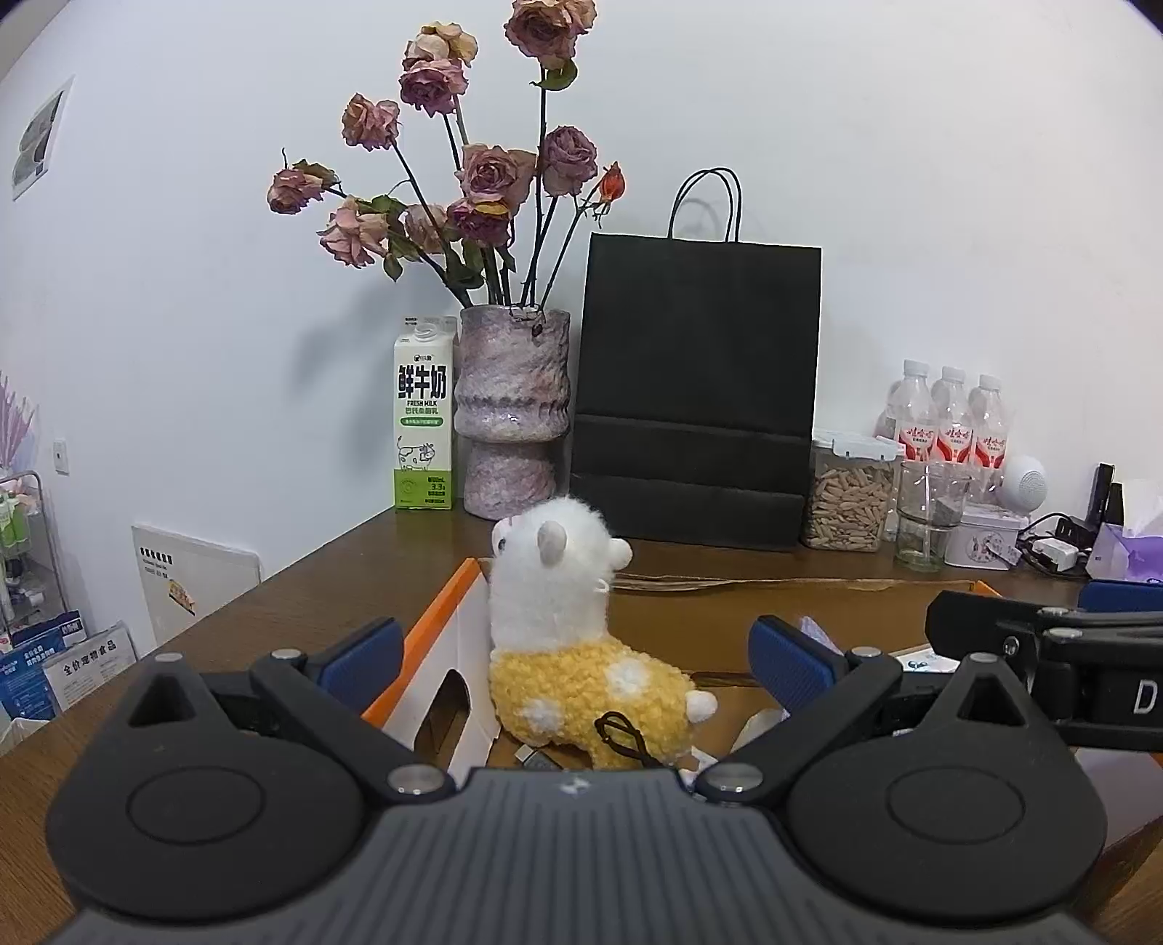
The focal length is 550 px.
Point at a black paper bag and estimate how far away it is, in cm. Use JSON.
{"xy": [698, 393], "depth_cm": 55.0}
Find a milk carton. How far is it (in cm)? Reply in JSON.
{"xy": [424, 415], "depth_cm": 62.2}
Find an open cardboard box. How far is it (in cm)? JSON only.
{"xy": [437, 640], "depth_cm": 22.8}
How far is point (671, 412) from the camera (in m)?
0.560
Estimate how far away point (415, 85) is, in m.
0.378
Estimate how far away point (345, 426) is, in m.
0.754
